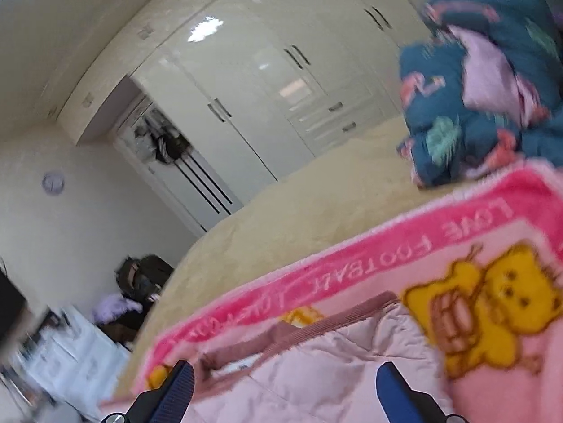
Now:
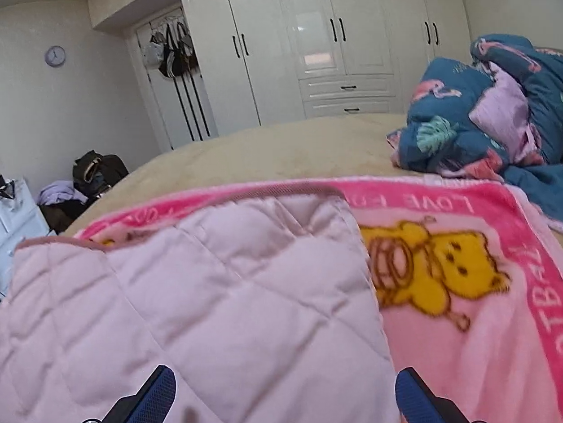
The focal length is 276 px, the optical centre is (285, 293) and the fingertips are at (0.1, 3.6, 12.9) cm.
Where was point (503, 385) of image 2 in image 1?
out of view
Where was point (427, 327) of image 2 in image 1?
[503, 383]
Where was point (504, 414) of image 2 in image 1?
out of view
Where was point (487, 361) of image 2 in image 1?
out of view
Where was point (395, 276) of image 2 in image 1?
[464, 334]
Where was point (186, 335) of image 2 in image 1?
out of view
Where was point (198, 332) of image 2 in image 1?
out of view
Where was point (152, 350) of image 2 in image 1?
out of view
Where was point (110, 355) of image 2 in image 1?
out of view
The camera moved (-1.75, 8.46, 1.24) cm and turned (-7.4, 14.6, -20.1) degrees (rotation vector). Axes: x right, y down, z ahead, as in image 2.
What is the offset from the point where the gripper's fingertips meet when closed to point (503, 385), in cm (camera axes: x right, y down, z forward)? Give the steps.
Match in image 1: out of view, so can't triangulate
Depth ≈ 16.9 cm
Right of the camera ≈ 18.4 cm
Down from the camera ≈ 7.8 cm
Offset = (right, down, depth) - fingertips = (18.4, 7.8, 16.9) - (0.1, 3.6, 12.9) = (18.3, 4.2, 4.0) cm
Between the fingers? no
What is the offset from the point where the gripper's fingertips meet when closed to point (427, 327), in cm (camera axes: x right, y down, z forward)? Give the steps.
Match in image 1: (503, 383)
Lens distortion: too large to triangulate
Depth ≈ 23.9 cm
Right of the camera ≈ 13.6 cm
Down from the camera ≈ 3.2 cm
Offset = (right, down, depth) - fingertips = (13.6, 3.2, 23.9) - (0.1, 3.6, 12.9) = (13.5, -0.4, 11.0) cm
Between the fingers? no
